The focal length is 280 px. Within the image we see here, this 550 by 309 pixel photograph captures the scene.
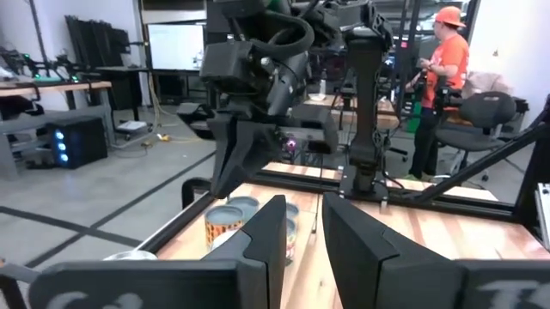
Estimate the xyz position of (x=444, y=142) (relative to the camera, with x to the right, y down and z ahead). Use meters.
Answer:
(1.398, -0.125, 2.312)

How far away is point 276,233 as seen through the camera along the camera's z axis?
0.071 m

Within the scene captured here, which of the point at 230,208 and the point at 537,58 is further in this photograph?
the point at 537,58

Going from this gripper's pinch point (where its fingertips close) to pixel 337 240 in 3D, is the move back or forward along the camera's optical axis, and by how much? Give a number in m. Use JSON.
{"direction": "back", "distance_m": 0.024}

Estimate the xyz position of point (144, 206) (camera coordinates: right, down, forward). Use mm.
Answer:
(-1101, 411, 2295)

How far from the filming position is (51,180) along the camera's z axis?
8.727 feet

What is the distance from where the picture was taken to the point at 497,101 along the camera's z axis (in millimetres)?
2339

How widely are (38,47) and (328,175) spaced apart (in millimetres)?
4716

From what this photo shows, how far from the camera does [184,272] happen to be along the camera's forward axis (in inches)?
1.38

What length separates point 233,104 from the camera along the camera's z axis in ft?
0.937

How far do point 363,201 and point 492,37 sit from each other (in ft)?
13.513

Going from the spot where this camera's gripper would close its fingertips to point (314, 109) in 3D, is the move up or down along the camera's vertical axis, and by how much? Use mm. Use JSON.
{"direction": "up", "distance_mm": 63}

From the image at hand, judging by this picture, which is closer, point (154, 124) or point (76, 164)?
point (76, 164)

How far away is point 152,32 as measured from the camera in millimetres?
4685

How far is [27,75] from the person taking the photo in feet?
9.841

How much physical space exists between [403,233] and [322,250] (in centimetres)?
19.8

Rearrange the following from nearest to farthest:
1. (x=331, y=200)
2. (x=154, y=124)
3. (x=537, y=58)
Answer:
(x=331, y=200) → (x=537, y=58) → (x=154, y=124)

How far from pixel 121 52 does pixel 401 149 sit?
4289mm

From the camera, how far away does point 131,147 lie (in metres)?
3.694

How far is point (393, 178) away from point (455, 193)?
6.55 inches

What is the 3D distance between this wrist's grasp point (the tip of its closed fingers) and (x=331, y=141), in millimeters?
162

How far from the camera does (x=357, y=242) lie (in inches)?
2.75

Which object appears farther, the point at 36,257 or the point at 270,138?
the point at 36,257

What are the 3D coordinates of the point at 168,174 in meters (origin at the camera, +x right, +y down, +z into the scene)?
(-1.155, 0.187, 2.926)

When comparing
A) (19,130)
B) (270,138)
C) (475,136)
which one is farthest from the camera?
(19,130)

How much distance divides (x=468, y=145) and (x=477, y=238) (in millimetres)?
1963

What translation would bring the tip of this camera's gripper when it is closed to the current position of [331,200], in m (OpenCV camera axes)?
(0.009, -0.004, -0.012)
